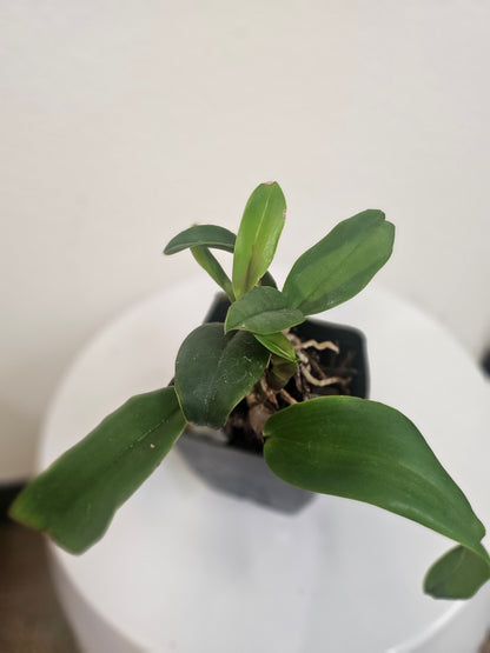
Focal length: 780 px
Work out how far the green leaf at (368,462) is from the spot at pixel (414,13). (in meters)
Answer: 0.30 meters.
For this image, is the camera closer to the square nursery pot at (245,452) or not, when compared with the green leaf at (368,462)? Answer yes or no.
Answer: No.
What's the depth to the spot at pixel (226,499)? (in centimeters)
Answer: 45 centimeters.
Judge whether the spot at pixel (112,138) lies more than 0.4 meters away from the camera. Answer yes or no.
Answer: Yes.
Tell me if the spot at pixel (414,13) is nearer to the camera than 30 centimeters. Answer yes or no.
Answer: No.
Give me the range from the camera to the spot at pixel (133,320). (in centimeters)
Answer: 52 centimeters.
